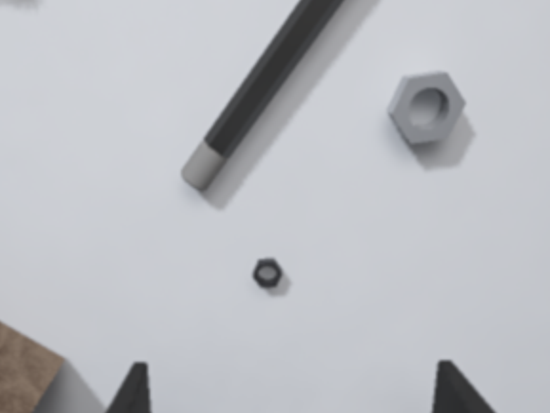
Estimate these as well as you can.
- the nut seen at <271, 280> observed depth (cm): 21.1
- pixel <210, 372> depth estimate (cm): 22.4
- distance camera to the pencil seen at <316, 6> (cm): 18.1
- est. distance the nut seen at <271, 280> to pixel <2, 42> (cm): 11.7
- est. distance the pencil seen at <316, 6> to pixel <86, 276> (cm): 12.0
